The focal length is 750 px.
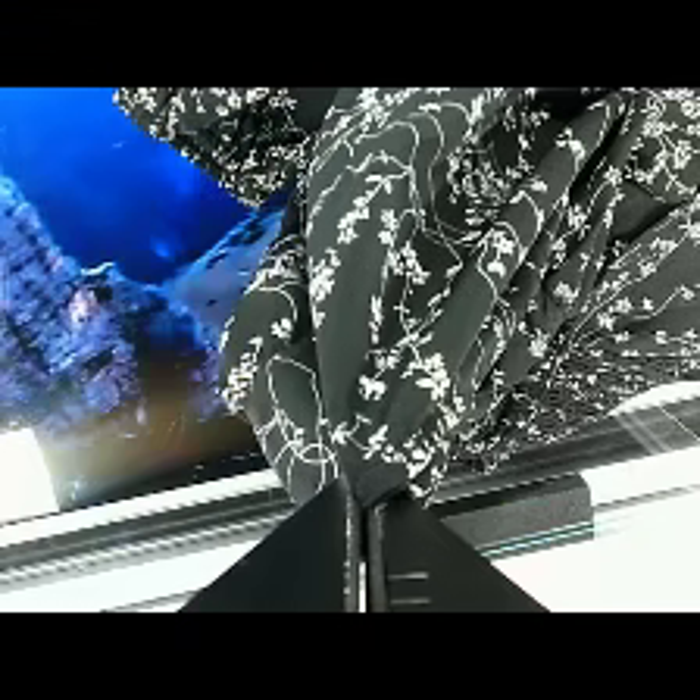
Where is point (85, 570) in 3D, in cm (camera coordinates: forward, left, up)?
(45.4, 14.9, -12.5)

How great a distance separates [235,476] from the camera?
44.3cm

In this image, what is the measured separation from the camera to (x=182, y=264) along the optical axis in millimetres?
389

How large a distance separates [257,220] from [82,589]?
25.2 centimetres

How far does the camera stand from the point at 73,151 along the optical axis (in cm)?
36.7

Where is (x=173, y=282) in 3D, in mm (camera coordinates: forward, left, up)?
(393, 83, 44)

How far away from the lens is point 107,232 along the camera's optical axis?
0.382 metres

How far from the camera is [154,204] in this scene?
0.377m

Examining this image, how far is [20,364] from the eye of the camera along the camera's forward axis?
1.342 ft

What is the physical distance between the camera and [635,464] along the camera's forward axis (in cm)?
45.9

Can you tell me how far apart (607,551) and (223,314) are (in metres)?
0.277

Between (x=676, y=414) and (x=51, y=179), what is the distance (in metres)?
0.380

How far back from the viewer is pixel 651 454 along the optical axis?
0.459 meters

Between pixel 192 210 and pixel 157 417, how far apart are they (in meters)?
0.121

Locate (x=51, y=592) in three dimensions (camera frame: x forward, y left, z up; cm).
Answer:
(45.6, 17.0, -13.9)

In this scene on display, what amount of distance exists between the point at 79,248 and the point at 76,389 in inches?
3.19

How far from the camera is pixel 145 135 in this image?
36.5 cm

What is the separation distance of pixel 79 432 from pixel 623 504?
0.329m
